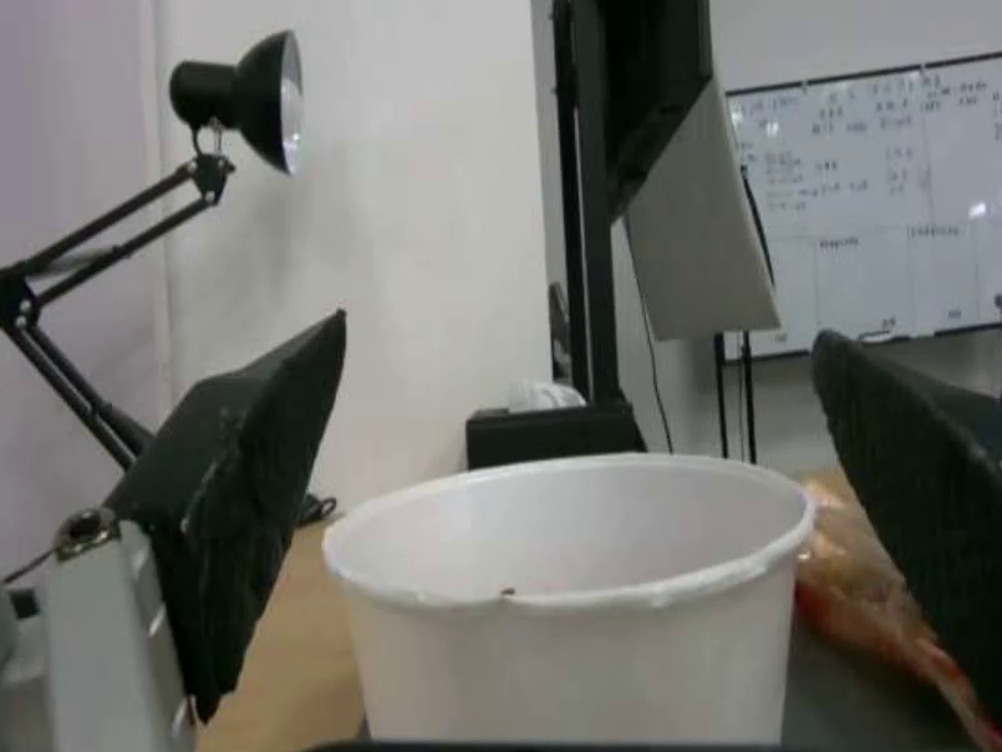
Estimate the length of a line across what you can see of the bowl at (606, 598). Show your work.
True span ~ 18.1 cm
Opposite edges: (349, 598), (792, 598)
Span in pixels = 792 - 349 = 443 px
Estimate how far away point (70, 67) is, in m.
0.820
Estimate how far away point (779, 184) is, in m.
2.837
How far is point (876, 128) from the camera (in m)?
2.822
